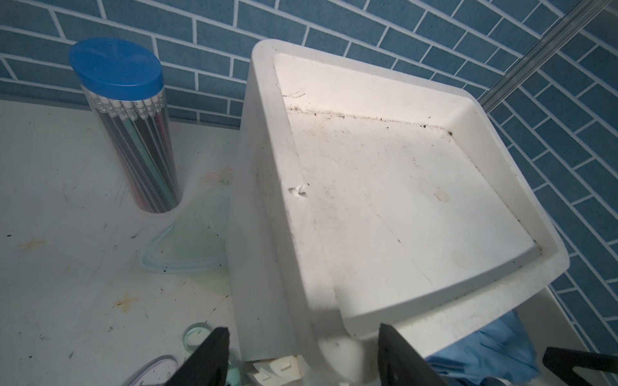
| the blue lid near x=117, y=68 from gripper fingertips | 25.4 centimetres |
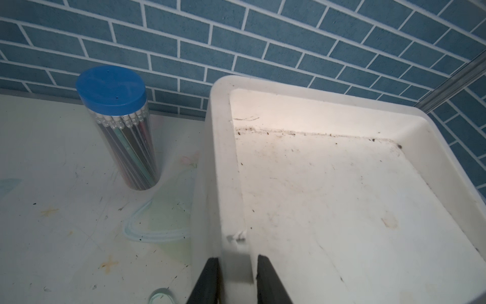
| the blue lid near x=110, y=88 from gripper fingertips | 21.8 centimetres |
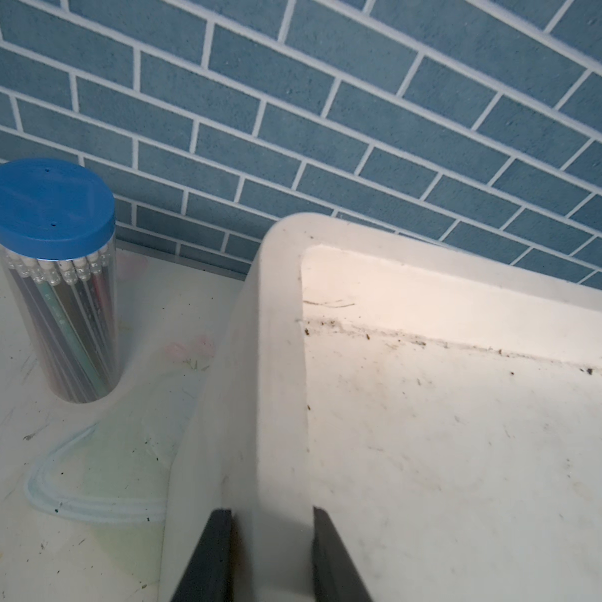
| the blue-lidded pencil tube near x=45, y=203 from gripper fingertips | 19.4 centimetres |
